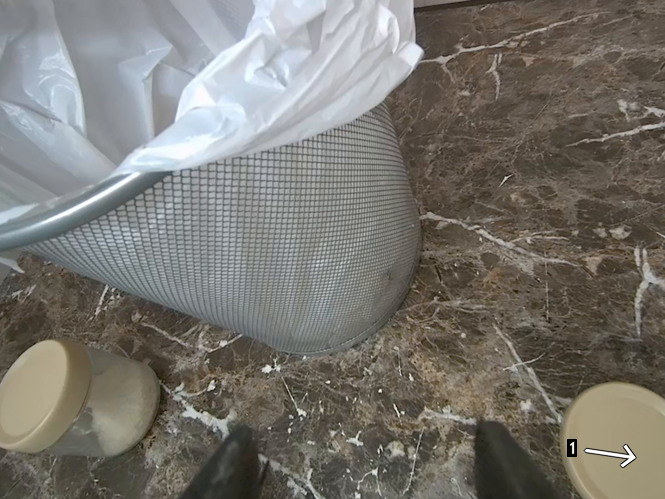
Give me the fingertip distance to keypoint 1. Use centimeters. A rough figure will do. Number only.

27

